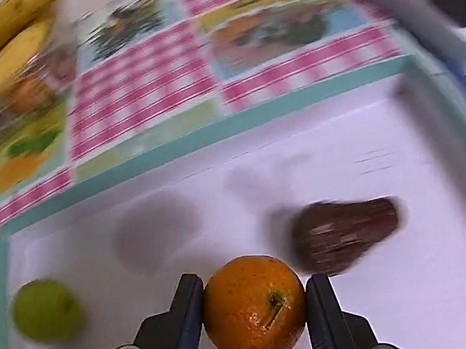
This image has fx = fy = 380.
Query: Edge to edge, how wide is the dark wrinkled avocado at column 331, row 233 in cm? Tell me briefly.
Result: Looks like 2.7 centimeters.
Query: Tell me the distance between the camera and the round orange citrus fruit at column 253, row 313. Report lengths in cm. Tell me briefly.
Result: 10.8 centimeters or so.
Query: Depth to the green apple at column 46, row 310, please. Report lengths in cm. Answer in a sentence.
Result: The green apple at column 46, row 310 sits about 17.0 centimeters away.
